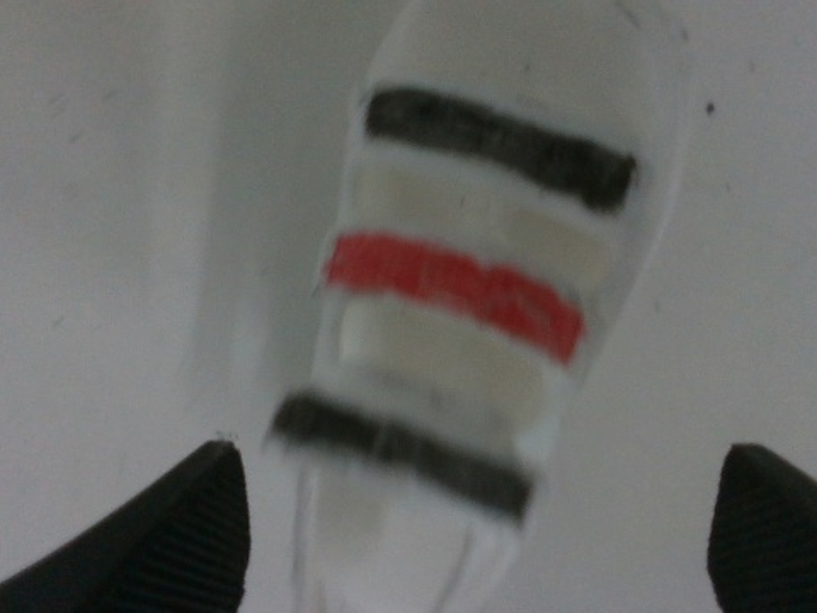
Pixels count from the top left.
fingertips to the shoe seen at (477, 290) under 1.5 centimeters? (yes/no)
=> No.
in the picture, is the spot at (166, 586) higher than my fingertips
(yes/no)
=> No.
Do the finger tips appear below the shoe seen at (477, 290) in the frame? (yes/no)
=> Yes.
